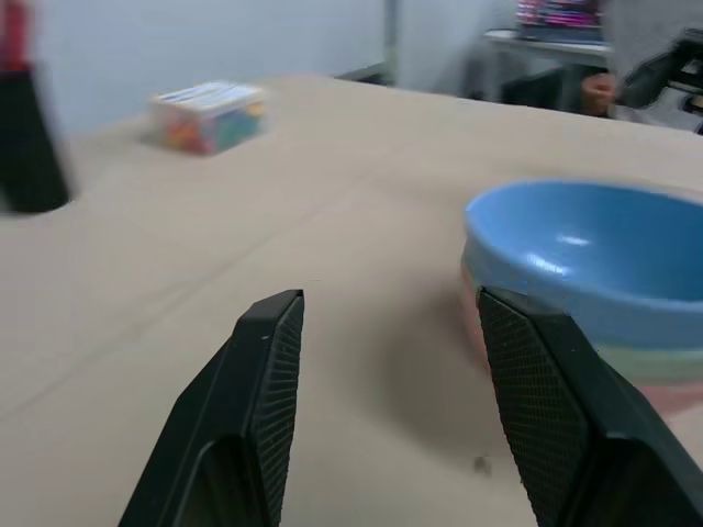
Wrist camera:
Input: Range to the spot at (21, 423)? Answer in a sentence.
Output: The camera sees the spot at (21, 423) at a depth of 22.4cm.
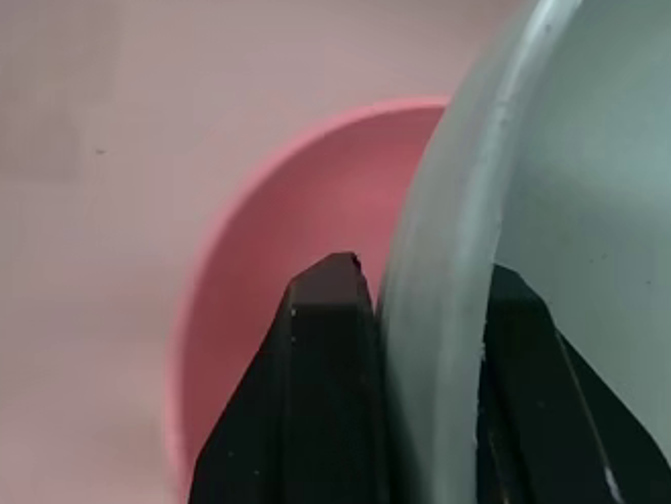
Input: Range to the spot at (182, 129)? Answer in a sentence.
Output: The camera sees the spot at (182, 129) at a depth of 22.3cm.
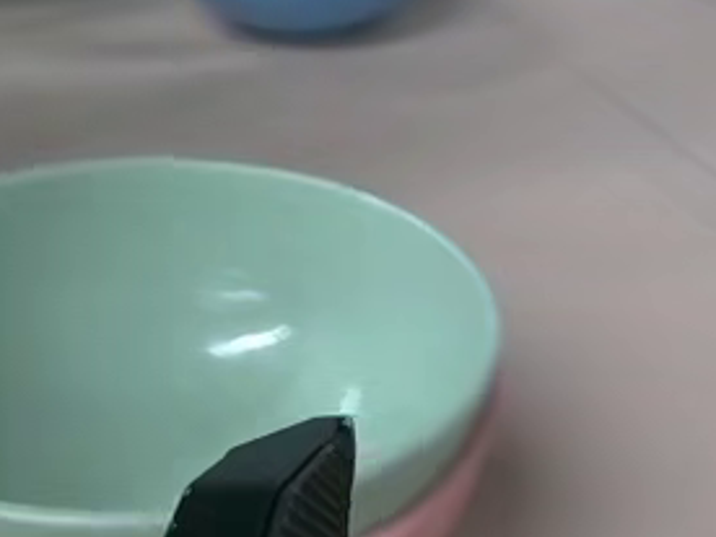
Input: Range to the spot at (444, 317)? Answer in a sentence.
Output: The camera sees the spot at (444, 317) at a depth of 23.8cm.
